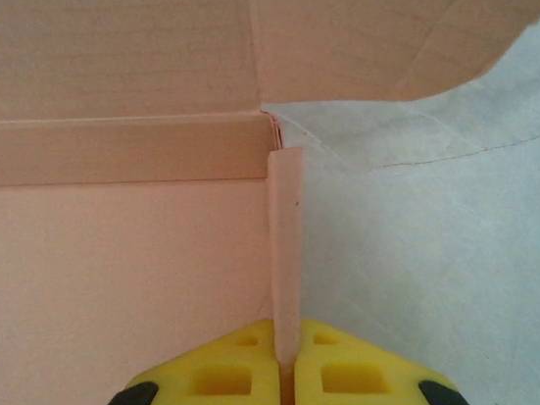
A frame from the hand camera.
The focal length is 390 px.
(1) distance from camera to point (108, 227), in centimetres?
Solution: 11.7 cm.
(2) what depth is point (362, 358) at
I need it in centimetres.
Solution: 7.1 cm.
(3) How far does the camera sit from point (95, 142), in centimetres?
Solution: 10.7 cm.
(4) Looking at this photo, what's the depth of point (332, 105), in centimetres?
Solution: 11.6 cm.
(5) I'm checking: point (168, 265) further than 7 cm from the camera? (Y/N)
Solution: Y.
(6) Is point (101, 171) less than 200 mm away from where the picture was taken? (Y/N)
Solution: Y.
